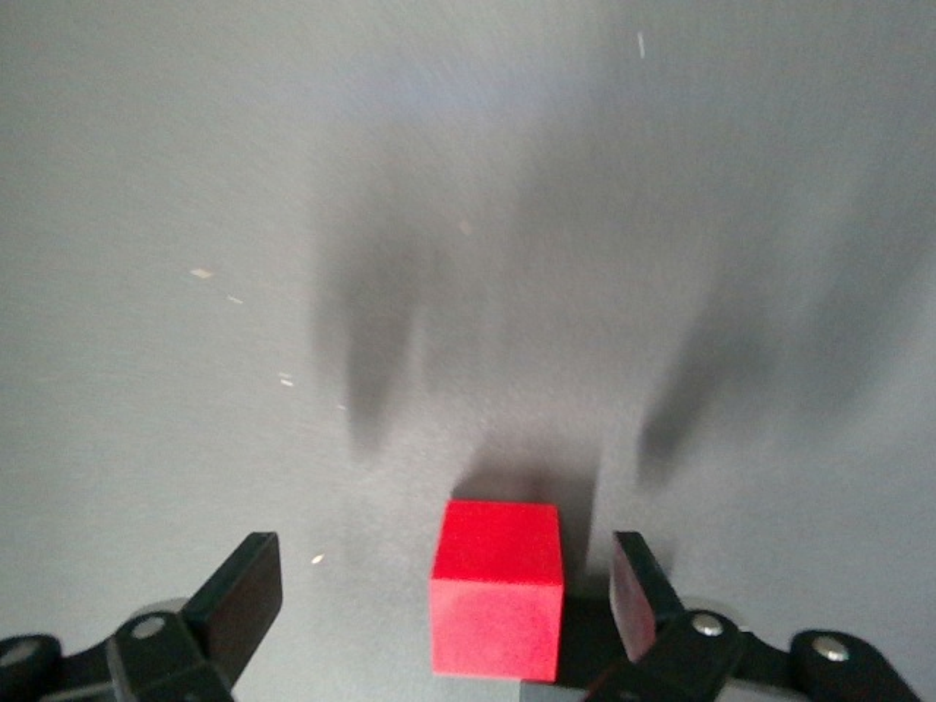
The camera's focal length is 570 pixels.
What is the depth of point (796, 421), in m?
0.161
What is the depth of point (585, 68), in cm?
14.1
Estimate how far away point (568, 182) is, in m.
0.150
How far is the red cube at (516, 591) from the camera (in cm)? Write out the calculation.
True size ≈ 3.5 cm
Edges: (429, 586), (564, 594)
Size in pixels = √((564 − 429)² + (594 − 586)²) = 135 px
Distance from the camera = focal length × true size ÷ size in pixels = 570 × 3.5 ÷ 135 = 14.8 cm
